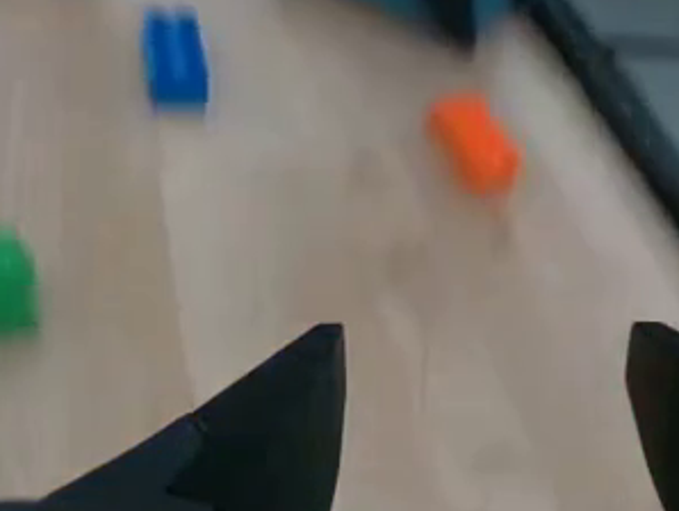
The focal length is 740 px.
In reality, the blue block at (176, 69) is 3 centimetres wide.
